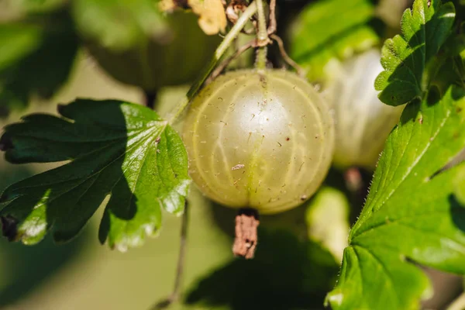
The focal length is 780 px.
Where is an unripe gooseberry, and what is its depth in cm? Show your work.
Position in the image: (259, 139)
Edges: (183, 133), (332, 146)
Apparent span = sqrt((332 - 183)^2 + (146 - 133)^2) = 150 px
Actual span ≈ 1.7 cm
Depth = focal length * actual span / apparent span = 780 * 1.7 / 150 = 8.8 cm
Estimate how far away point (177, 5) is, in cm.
9.0
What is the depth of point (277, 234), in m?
0.116
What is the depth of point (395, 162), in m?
0.085
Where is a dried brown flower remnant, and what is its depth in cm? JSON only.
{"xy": [246, 233], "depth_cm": 9.1}
